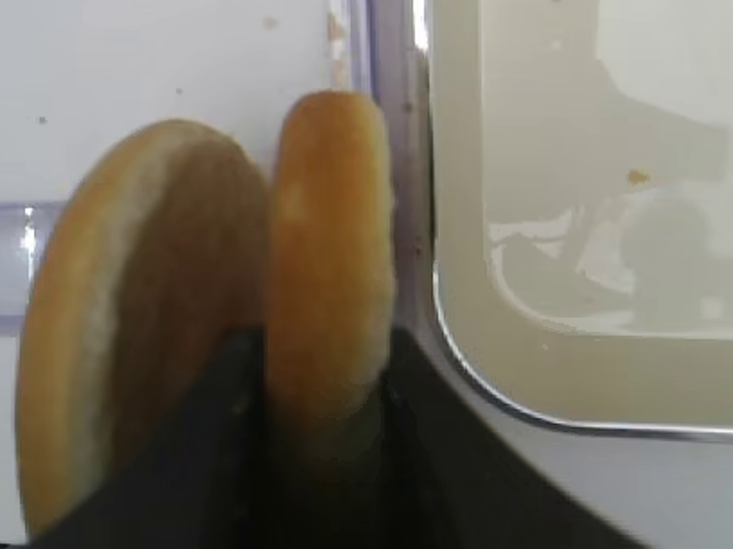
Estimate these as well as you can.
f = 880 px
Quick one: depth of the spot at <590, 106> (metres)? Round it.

Its depth is about 0.18 metres.

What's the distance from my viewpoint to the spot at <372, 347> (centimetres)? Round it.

The camera is 10 centimetres from the spot at <372, 347>.

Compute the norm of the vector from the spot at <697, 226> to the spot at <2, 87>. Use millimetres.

Estimated: 161 millimetres.

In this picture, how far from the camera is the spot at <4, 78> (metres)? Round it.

Around 0.20 metres.

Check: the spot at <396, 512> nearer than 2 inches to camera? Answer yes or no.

no

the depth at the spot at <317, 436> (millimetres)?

99 millimetres, roughly.

